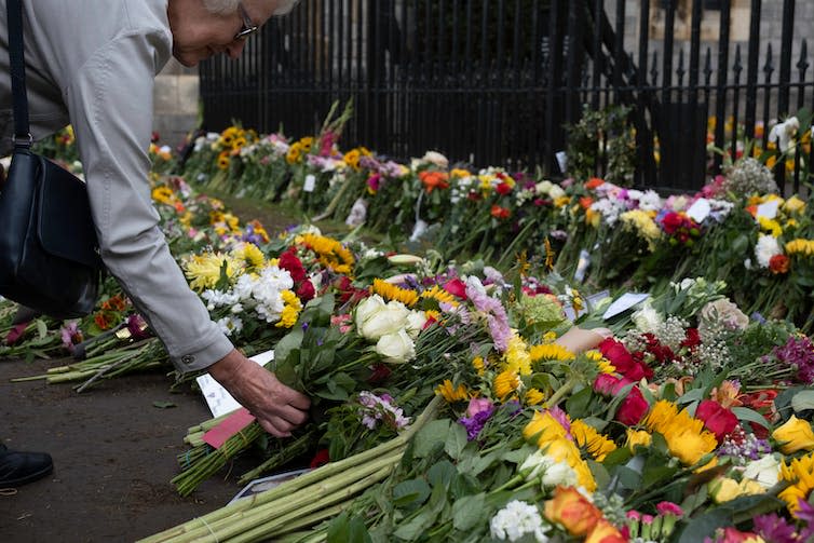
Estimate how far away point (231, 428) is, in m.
2.85
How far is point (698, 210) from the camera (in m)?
5.50
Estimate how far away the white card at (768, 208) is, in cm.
522.7
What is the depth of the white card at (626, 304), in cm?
359.2
